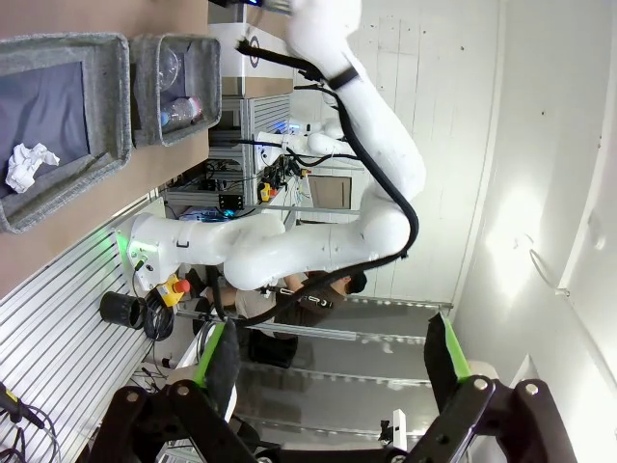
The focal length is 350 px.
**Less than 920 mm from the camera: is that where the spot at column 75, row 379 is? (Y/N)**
Y

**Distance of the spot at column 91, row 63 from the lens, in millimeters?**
436 mm

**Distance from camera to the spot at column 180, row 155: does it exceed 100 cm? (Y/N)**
N

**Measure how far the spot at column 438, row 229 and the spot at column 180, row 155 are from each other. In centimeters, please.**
326.9 cm

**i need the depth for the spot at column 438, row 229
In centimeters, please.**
362.1 cm

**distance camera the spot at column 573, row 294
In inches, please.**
65.6 in

